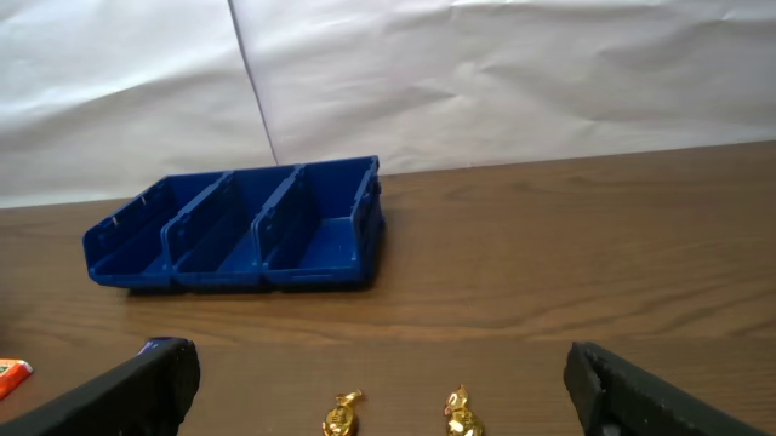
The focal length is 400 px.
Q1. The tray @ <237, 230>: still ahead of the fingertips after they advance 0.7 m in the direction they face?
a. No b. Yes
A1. a. No

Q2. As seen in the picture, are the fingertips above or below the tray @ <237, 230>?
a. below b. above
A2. a. below

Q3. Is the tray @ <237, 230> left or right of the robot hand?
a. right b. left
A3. b. left

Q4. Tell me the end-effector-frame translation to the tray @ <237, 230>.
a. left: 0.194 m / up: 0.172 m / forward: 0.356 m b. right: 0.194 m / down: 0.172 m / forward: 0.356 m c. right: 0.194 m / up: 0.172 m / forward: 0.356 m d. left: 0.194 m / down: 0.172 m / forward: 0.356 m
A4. d. left: 0.194 m / down: 0.172 m / forward: 0.356 m

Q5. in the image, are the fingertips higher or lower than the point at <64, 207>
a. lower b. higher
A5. a. lower

